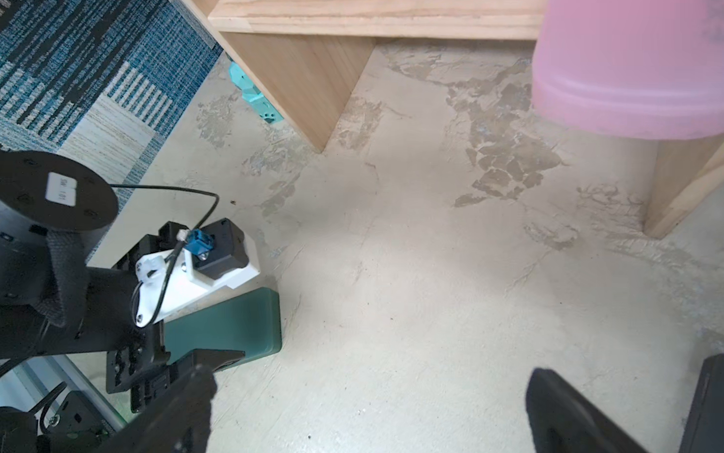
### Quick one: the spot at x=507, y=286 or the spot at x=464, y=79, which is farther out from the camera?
The spot at x=464, y=79.

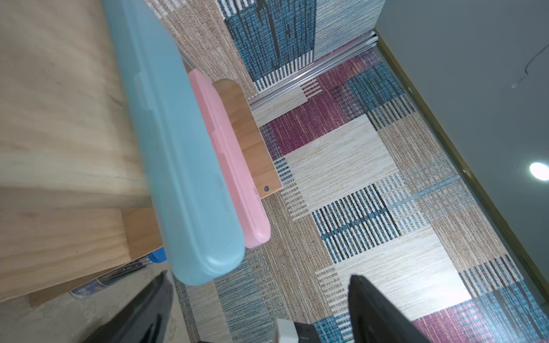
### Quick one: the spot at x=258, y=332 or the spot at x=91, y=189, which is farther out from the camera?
The spot at x=258, y=332.

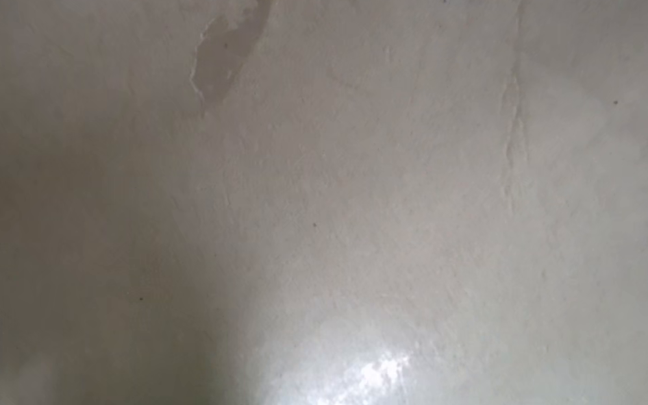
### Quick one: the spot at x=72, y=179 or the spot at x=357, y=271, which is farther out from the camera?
The spot at x=357, y=271.

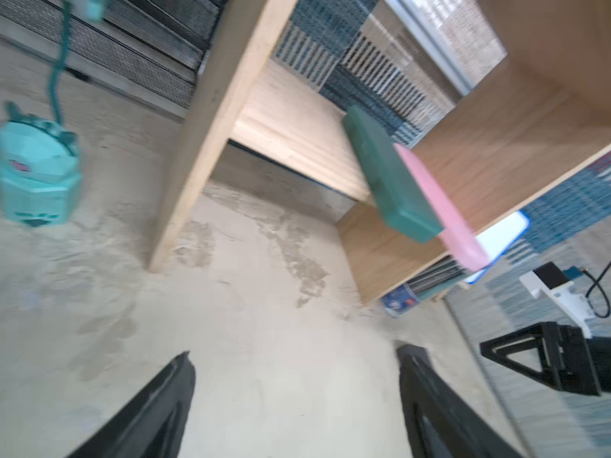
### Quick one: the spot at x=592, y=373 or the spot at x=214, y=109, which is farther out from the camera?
The spot at x=592, y=373.

